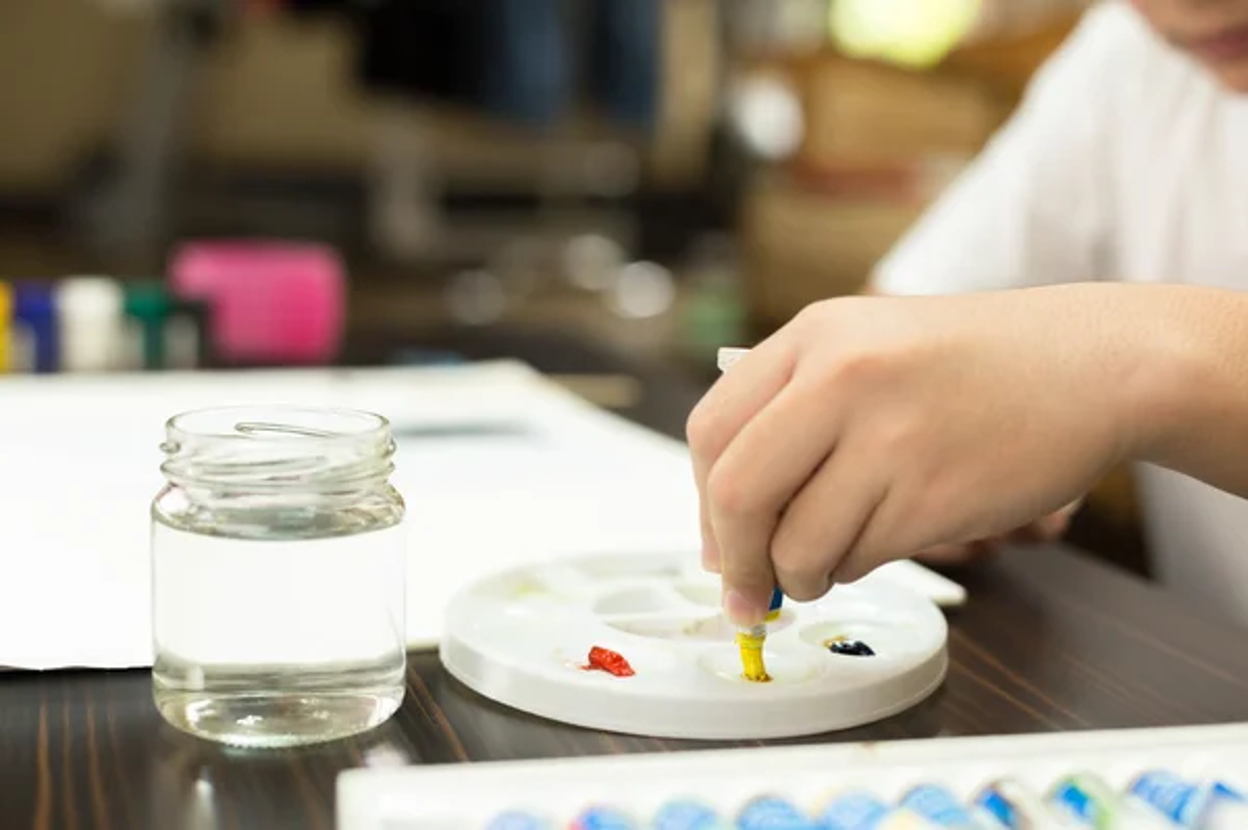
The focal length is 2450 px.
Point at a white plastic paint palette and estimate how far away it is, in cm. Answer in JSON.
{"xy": [687, 652], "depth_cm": 77.7}
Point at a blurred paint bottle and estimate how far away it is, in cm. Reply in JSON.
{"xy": [90, 323], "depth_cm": 146.4}
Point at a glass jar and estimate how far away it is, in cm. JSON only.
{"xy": [277, 575], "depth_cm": 73.4}
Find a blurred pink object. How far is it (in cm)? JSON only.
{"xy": [267, 298], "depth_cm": 158.9}
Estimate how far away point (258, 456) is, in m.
0.744
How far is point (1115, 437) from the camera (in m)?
0.757
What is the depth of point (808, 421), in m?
0.723
